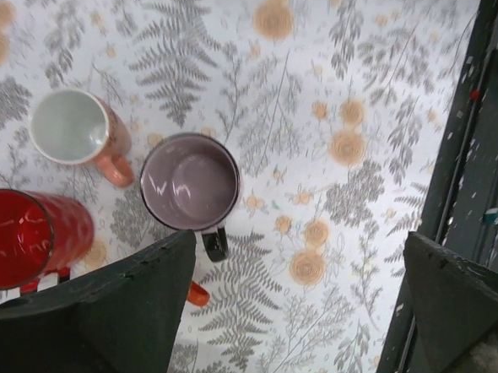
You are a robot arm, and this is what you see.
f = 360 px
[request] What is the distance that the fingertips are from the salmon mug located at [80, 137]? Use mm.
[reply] Approximately 337 millimetres.
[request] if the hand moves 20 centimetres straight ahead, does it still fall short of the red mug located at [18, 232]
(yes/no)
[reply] No.
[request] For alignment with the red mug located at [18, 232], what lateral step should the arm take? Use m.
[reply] 0.300 metres to the left.
